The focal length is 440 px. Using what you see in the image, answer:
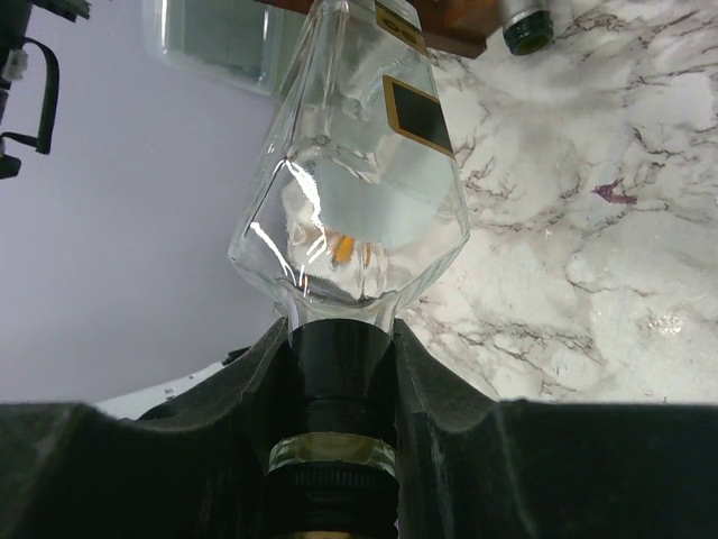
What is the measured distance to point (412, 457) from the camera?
0.289 ft

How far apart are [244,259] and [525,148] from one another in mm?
251

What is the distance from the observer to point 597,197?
271mm

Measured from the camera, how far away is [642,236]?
0.249 meters

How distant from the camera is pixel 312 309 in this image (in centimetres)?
12.5

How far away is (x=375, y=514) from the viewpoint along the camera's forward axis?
9.7cm

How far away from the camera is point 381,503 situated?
0.324ft

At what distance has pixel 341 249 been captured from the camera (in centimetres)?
13.0

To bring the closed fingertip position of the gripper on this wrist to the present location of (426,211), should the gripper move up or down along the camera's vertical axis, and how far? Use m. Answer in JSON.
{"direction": "up", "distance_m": 0.039}

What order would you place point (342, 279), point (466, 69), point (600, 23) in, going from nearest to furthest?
point (342, 279) → point (600, 23) → point (466, 69)

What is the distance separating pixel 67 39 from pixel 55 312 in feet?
1.209

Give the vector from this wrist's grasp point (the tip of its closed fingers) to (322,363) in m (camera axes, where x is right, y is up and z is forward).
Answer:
(-0.005, -0.004, -0.035)

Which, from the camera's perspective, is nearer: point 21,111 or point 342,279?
point 342,279

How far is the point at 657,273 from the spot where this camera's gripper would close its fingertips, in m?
0.196

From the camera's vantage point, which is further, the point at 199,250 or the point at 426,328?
the point at 199,250

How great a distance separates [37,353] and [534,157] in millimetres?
709

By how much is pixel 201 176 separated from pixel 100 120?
0.485ft

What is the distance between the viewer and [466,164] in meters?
0.369

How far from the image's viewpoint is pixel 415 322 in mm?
442

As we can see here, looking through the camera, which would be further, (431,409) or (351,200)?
(351,200)

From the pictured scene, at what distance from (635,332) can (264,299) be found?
629 mm

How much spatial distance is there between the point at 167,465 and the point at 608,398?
0.288 metres

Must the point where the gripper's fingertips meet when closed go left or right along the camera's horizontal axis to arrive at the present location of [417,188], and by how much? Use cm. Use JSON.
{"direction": "right", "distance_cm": 2.4}

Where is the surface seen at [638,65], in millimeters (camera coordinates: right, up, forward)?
(157, 117, 246)

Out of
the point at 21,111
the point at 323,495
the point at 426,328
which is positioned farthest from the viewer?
the point at 21,111

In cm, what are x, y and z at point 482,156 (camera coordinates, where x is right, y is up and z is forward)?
(9.7, 9.3, 35.2)

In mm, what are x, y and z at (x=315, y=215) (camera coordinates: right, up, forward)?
(-14, 17, 129)
